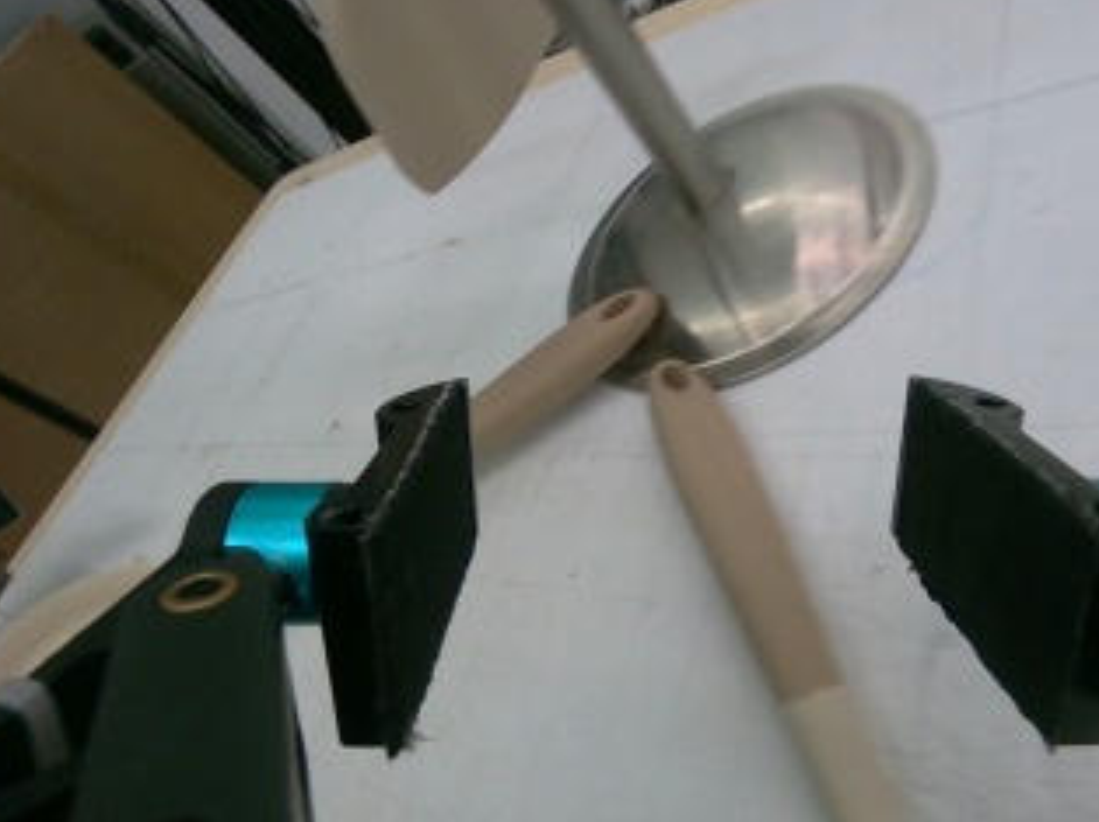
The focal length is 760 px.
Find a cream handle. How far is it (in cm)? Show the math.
Pixel: (589, 344)
Endpoints: (543, 345), (579, 392)
Span in the image = √((579 − 543)² + (392 − 345)²) = 59 px
Real span ≈ 2.1 cm
Depth = focal length × real span ÷ span in the image = 760 × 2.1 ÷ 59 = 27.1 cm
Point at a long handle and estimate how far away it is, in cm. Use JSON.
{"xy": [708, 459], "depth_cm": 21.2}
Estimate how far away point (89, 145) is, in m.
1.725
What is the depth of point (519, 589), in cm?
24.8
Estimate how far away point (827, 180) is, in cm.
25.8
